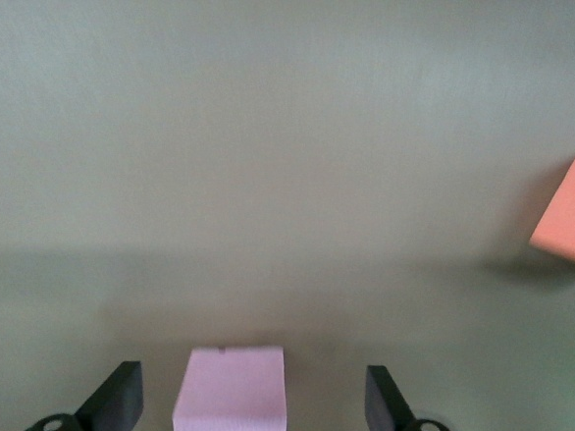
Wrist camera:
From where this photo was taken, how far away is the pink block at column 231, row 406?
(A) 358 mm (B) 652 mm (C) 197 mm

(C) 197 mm

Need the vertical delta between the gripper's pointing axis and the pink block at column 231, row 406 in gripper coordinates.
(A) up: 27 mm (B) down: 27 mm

(B) down: 27 mm

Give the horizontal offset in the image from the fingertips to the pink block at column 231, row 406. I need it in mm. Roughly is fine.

left: 15 mm

